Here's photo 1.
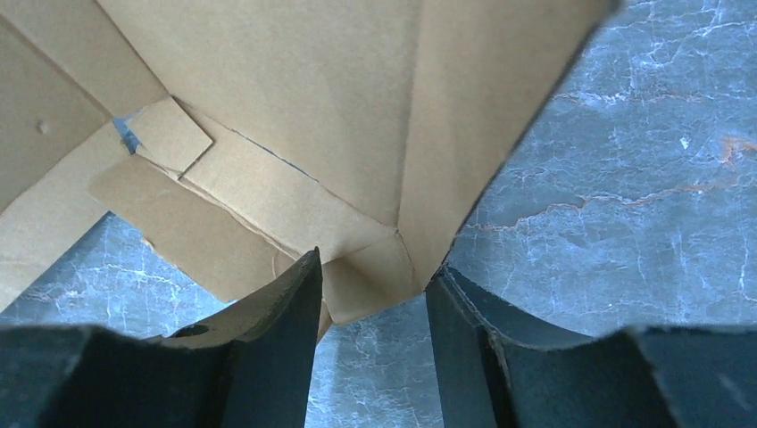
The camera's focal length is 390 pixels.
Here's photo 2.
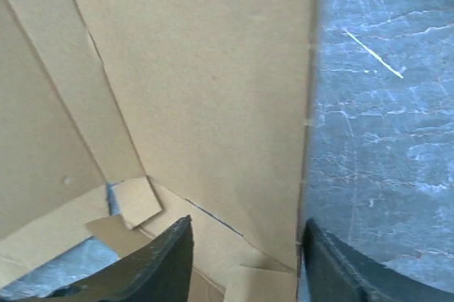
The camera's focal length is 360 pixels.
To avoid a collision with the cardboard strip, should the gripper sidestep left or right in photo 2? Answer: Right.
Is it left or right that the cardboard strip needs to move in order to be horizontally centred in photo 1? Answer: Right.
